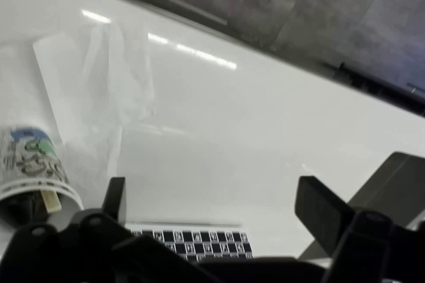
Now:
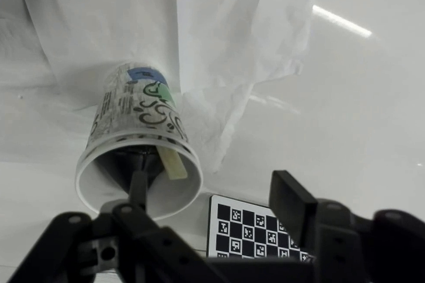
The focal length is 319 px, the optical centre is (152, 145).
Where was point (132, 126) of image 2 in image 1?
[16, 178]
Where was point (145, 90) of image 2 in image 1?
[26, 147]
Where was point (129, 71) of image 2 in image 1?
[11, 133]
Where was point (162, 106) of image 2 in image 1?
[42, 157]
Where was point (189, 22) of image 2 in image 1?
[57, 88]
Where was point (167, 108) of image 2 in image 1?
[46, 158]
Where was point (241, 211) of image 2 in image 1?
[140, 233]
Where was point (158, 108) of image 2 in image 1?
[38, 160]
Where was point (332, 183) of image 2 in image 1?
[206, 194]
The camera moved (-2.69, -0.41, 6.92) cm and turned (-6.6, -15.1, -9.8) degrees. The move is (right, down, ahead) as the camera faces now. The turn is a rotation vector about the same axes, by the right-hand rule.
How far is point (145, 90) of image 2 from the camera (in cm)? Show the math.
Same point in image 1: (26, 147)
Lens distortion: small
With the camera's turn undone = (26, 147) rotated by (6.6, 15.1, 9.8) degrees = (119, 98)
Parallax in x = 119 - 145 = -26 px
Pixels from centre = 119 - 152 = -33 px
Depth = (focal length * move right - pixels from centre * move ahead) / parallax = (319 * (-2.69) - (-33) * 6.92) / (-26) = (-858.11 - (-228.36)) / (-26) = -629.75 / (-26) = 24.2 cm
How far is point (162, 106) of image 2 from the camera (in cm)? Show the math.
Same point in image 1: (42, 157)
Lens distortion: small
With the camera's turn undone = (42, 157) rotated by (6.6, 15.1, 9.8) degrees = (132, 109)
Parallax in x = 132 - 162 = -30 px
Pixels from centre = 132 - 152 = -20 px
Depth = (focal length * move right - pixels from centre * move ahead) / parallax = (319 * (-2.69) - (-20) * 6.92) / (-30) = (-858.11 - (-138.4)) / (-30) = -719.71 / (-30) = 24.0 cm
